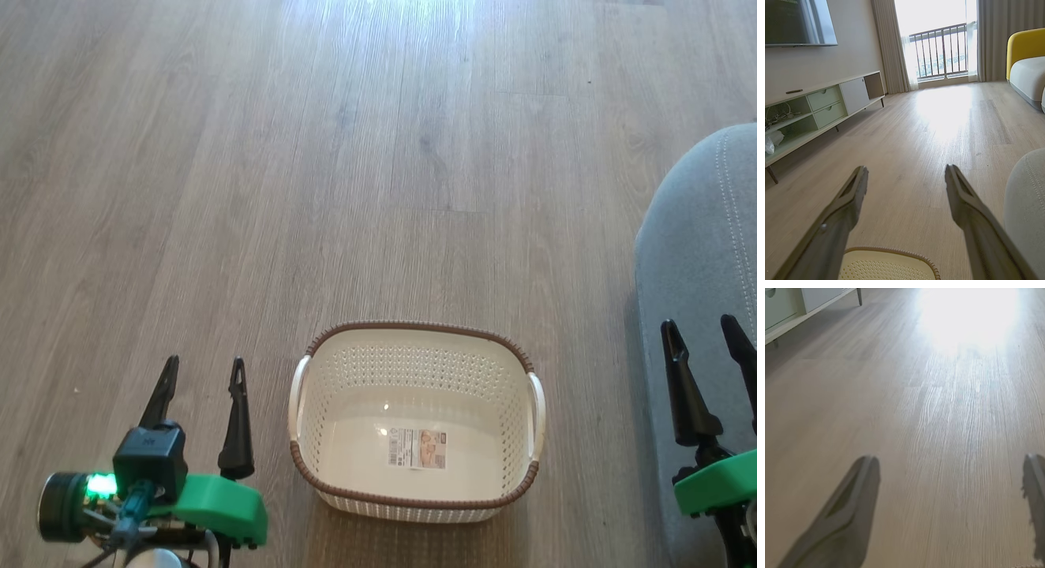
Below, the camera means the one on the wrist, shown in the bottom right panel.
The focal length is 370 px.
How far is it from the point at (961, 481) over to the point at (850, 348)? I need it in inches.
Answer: 45.8
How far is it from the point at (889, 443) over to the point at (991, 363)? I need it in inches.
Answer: 27.7
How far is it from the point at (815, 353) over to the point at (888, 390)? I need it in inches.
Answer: 23.8
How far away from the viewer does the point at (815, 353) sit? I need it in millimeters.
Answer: 1841
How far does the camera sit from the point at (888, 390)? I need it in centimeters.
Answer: 140.8
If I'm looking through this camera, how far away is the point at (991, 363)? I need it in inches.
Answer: 60.9
